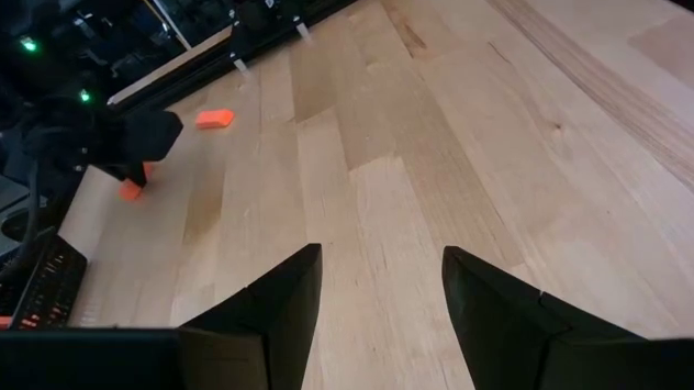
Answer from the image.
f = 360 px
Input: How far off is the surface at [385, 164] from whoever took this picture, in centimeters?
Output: 30.4 cm.
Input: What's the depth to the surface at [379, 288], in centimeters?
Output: 24.2 cm.
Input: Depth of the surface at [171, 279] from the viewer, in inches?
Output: 13.3 in.
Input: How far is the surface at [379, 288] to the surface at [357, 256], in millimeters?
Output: 32 mm.
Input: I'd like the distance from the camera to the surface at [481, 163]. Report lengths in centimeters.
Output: 26.4 cm.
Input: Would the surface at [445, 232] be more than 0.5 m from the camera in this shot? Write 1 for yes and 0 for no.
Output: 0
